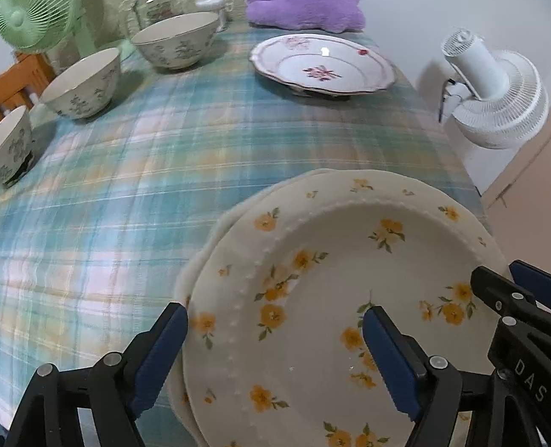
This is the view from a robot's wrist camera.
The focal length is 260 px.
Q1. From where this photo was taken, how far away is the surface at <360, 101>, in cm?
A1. about 26.7 cm

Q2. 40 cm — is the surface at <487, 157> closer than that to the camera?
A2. no

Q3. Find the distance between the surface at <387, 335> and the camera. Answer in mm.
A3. about 85 mm

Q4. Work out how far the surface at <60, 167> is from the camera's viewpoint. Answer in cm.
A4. about 22.6 cm

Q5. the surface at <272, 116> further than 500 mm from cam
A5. no

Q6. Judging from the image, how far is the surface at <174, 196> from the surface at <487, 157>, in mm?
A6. about 1183 mm

